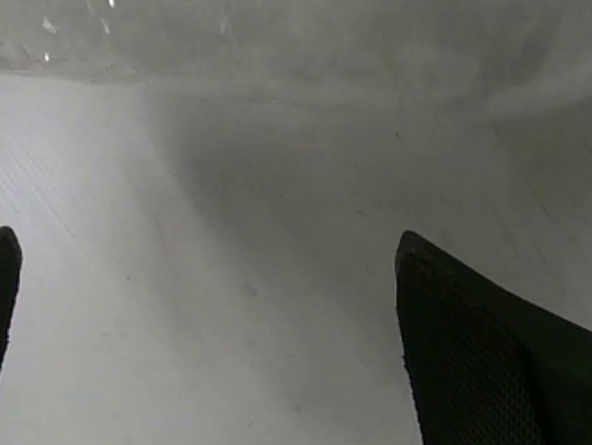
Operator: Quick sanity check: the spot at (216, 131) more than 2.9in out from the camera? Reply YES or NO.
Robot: YES
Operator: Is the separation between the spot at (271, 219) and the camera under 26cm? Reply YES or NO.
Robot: YES
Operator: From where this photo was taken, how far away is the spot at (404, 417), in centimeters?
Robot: approx. 19.9cm
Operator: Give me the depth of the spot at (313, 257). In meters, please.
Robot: approx. 0.185m
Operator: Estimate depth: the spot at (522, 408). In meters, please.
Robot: approx. 0.086m
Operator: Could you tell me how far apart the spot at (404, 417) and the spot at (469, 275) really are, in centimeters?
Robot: approx. 9.1cm
